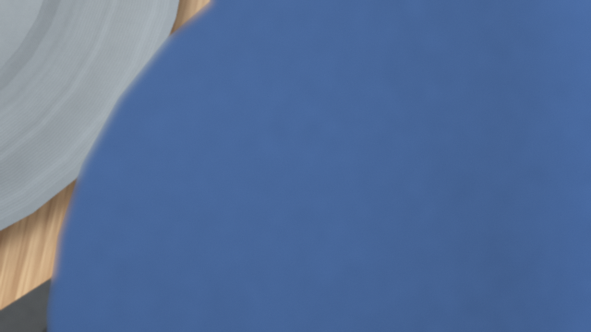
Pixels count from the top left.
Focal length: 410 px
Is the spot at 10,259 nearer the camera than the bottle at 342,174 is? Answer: No.
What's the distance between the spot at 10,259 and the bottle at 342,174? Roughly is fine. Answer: They're about 20cm apart.
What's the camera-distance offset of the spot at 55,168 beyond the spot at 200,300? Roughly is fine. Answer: Roughly 14cm farther from the camera.
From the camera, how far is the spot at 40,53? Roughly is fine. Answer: Depth: 16cm.
